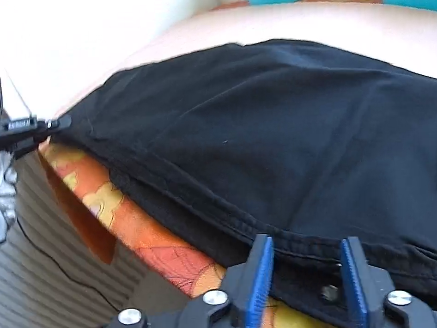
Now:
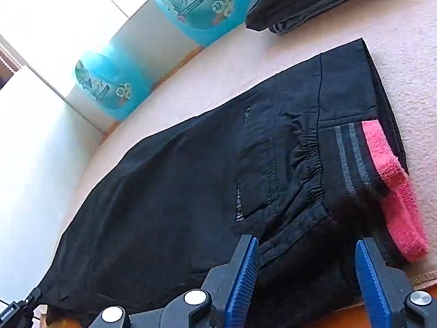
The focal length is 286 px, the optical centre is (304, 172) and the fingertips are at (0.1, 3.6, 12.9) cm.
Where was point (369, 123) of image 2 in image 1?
out of view
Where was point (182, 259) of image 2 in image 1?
[374, 211]
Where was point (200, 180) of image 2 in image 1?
[405, 139]
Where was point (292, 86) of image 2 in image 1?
out of view
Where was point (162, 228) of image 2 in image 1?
[343, 157]
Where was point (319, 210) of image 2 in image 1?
out of view
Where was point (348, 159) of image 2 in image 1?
out of view
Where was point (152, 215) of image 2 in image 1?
[325, 133]
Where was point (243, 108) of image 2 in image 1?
out of view
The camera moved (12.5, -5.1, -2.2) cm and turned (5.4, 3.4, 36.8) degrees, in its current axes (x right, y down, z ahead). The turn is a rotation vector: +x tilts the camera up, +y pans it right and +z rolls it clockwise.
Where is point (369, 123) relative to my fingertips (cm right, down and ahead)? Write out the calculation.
In image 1: out of view, so can't triangulate
Depth: about 15.4 cm
Right of the camera = (x - centre x) * depth / focal length = (369 - 304) * 15.4 / 286 = 3.5 cm
Down from the camera = (y - centre y) * depth / focal length = (123 - 172) * 15.4 / 286 = -2.6 cm
From the fingertips = (right, down, depth) - fingertips = (3.5, -2.6, 15.4) - (0.1, 3.6, 12.9) = (3.4, -6.2, 2.5) cm
If I closed now, would that point be between the fingertips? no
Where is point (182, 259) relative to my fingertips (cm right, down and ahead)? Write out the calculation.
In image 1: (374, 211)
Lens distortion: large, but it has little effect on this depth
Corrected for the turn = (374, 211) rotated by (-5.4, -3.4, -36.8) degrees = (376, 192)
Shift in x = 376 - 182 = 194 px
Pixels from centre = 376 - 304 = 72 px
Depth = (focal length * move right - pixels from centre * move ahead) / shift = (286 * 12.5 - 72 * (-2.2)) / 194 = (3575 - (-158.4)) / 194 = 3733.4 / 194 = 19.2 cm
Right of the camera: about -9.1 cm
Down from the camera: about 6.5 cm
From the fingertips = (right, down, depth) - fingertips = (-9.1, 6.5, 19.2) - (0.1, 3.6, 12.9) = (-9.2, 2.9, 6.3) cm
If I closed now, would that point be between the fingertips? no
